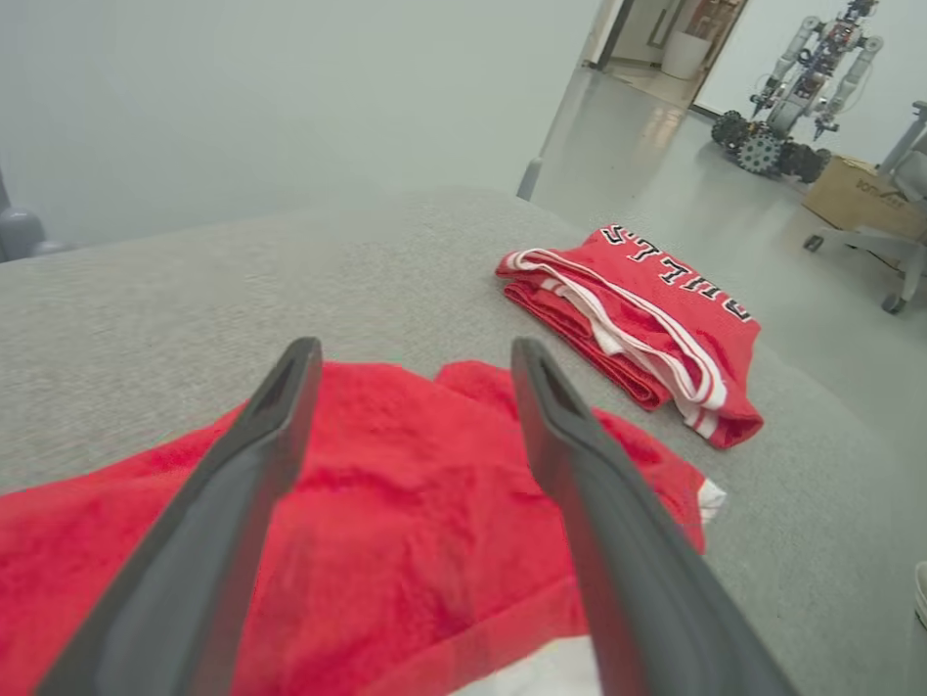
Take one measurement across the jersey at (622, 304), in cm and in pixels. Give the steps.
Real span ≈ 16.1 cm
Endpoints: (548, 248), (747, 397)
Span in pixels = √((747 − 548)² + (397 − 248)²) = 249 px
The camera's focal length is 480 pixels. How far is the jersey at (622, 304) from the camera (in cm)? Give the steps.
Distance = focal length × real span ÷ span in pixels = 480 × 16.1 ÷ 249 = 31.0 cm
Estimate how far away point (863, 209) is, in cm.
210.2
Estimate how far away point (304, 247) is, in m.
0.35
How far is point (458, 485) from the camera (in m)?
0.17
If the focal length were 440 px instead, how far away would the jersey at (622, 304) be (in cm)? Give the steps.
Distance = focal length × real span ÷ span in pixels = 440 × 16.1 ÷ 249 = 28.4 cm
